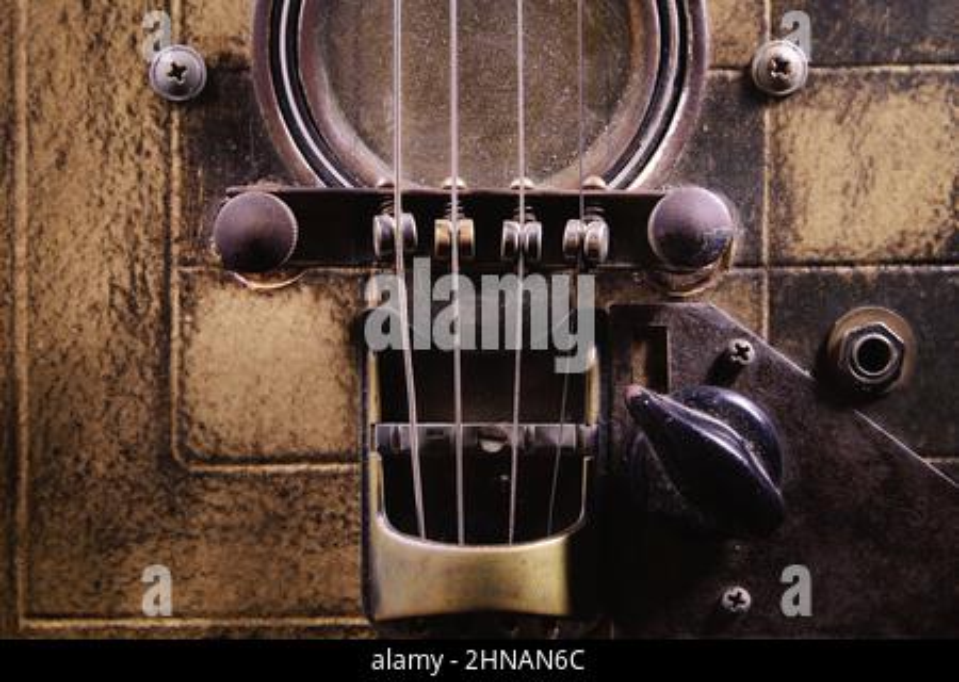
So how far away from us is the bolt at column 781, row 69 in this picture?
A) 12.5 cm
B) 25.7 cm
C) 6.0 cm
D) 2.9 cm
B

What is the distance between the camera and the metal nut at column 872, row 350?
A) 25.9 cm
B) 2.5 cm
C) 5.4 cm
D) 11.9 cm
A

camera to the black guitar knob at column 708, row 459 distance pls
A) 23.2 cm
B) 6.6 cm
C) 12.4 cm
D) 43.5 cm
A

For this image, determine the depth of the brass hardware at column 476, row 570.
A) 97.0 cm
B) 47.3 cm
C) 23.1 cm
C

